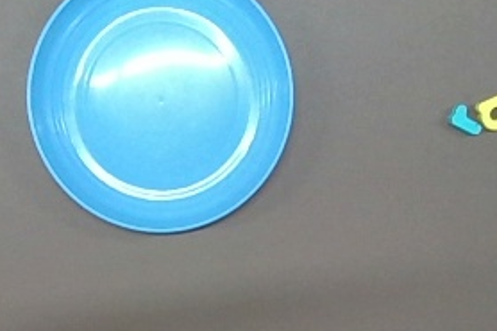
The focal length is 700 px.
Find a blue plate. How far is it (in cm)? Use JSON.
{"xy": [160, 81], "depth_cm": 53.0}
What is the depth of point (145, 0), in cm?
51.7
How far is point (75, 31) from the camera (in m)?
0.519
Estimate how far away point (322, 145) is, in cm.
54.2
